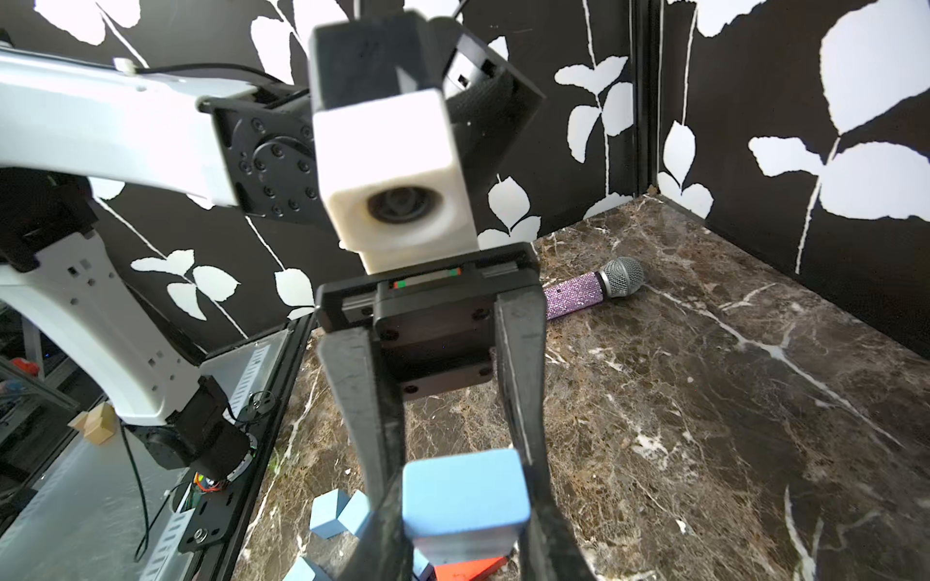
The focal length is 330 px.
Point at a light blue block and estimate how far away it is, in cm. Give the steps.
Position in the image: (466, 499)
Opposite edges: (402, 516), (528, 498)
Span in pixels = sqrt((528 - 402)^2 + (516 - 498)^2) = 127 px
Real span ≈ 2.9 cm
Distance = focal length * real span / span in pixels = 330 * 2.9 / 127 = 7.5 cm
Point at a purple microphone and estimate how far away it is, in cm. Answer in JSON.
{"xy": [618, 279], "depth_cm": 42.1}
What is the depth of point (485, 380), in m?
0.178
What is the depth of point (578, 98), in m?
0.555
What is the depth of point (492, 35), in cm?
49.5
